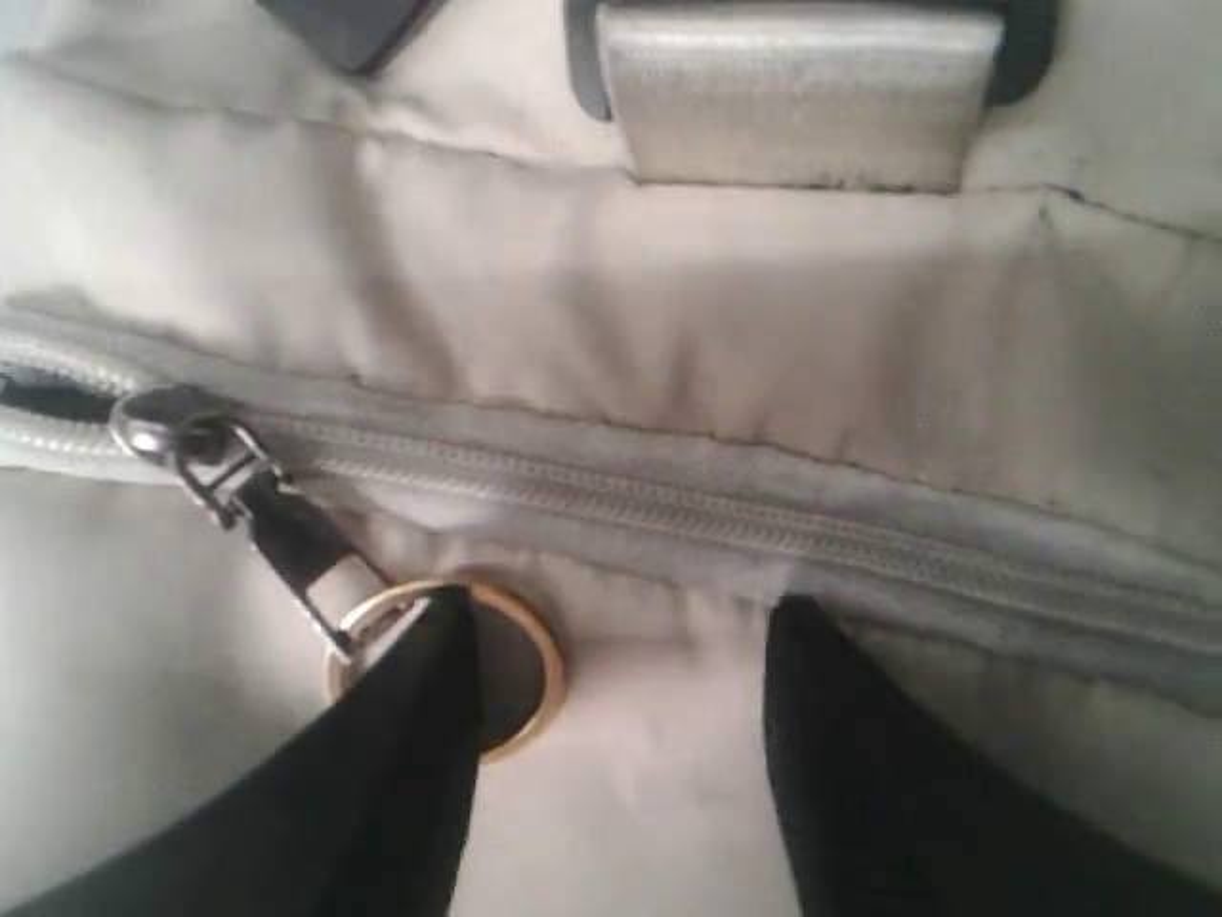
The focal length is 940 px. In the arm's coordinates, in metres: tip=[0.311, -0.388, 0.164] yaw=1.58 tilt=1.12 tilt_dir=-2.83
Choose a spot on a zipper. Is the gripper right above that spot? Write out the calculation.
Zipper: pixel (554, 472)
Spot straight below the gripper: (621, 666)
Offset right in the image ~ 0.005 m (measured in the arm's xy plane; from this camera angle, the point appears left of the landing spot)
Offset up in the image ~ 0.014 m
Image right, in the arm's axes = (cos(yaw), sin(yaw)) = (cos(1.58), sin(1.58)) = (-0.009, 1.000)
Image up, in the arm's axes = (-sin(yaw), cos(yaw)) = (-1.000, -0.009)
Move = offset right * image right + offset up * image up = 0.005 * (-0.009, 1.000) + 0.014 * (-1.000, -0.009) = (-0.014, 0.005) m
New position = tip + move = (0.311, -0.388) + (-0.014, 0.005) = (0.297, -0.383) m
Length of the move = sqrt((-0.014)**2 + 0.005**2) = 0.015 m
Lined up (within 0.02 m)? 0.015 < 0.02, so yes
